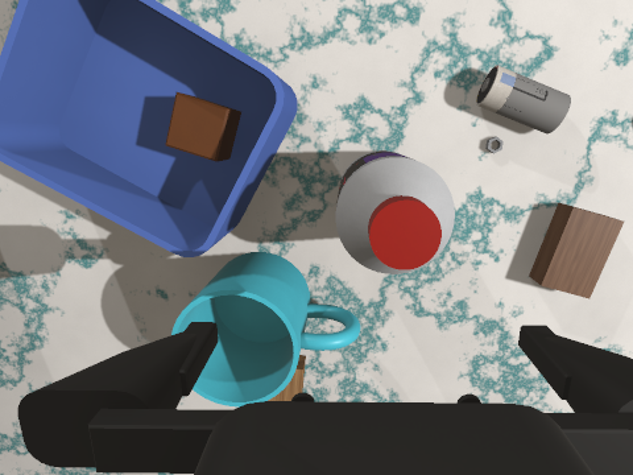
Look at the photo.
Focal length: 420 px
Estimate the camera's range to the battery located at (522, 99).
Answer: 9.8in
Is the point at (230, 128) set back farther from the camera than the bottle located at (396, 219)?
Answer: yes
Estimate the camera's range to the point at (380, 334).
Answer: 12.7in
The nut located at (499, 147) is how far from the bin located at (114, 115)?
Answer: 10.3in
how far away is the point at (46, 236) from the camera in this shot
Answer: 12.6in
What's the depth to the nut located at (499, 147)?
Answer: 11.0in
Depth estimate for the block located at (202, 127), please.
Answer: 10.2in
